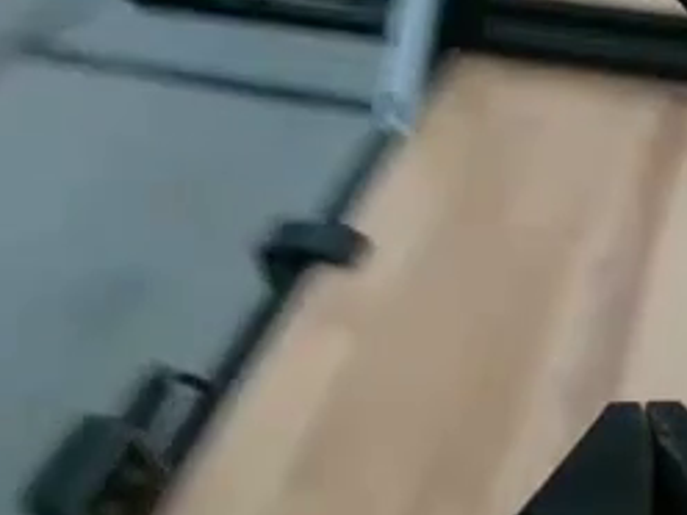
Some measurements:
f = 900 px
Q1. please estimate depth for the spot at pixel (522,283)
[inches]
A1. That's 19.3 inches.

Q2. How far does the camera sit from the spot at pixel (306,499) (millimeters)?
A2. I'd say 411 millimeters.

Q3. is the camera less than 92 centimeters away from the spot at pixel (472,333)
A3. Yep

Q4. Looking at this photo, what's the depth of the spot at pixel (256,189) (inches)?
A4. Looks like 78.3 inches.

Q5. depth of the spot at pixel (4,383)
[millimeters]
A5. Around 1674 millimeters.

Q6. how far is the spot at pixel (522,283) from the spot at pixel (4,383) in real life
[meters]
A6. Somewhere around 1.369 meters.

